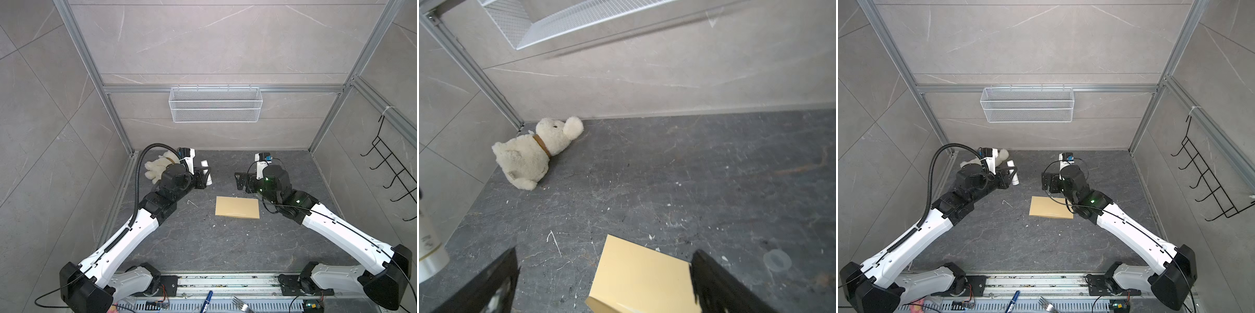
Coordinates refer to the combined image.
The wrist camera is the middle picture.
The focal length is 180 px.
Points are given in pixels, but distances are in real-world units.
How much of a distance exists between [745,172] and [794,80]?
0.772ft

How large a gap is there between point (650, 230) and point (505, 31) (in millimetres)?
509

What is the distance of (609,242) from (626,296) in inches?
3.63

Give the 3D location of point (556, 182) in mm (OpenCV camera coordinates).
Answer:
(-213, 73, 497)

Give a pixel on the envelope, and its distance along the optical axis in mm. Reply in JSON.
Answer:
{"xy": [639, 279], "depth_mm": 327}

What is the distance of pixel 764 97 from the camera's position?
493 millimetres

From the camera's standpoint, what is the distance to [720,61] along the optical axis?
0.44 metres

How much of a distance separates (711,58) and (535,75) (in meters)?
0.52

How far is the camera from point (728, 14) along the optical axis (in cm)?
37.3

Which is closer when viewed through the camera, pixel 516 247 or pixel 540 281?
pixel 540 281

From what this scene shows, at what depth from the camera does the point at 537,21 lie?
1.376 ft

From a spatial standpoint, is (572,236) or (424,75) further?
(424,75)

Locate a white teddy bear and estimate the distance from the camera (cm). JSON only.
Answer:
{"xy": [531, 154], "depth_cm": 46.3}

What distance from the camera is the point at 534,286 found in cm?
35.0

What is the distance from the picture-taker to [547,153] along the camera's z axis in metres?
0.51

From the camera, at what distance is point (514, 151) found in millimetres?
453

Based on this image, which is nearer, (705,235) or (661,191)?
(705,235)

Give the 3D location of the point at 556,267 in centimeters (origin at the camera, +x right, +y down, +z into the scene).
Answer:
(-15.6, 22.8, 36.4)

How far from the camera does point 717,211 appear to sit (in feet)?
1.22
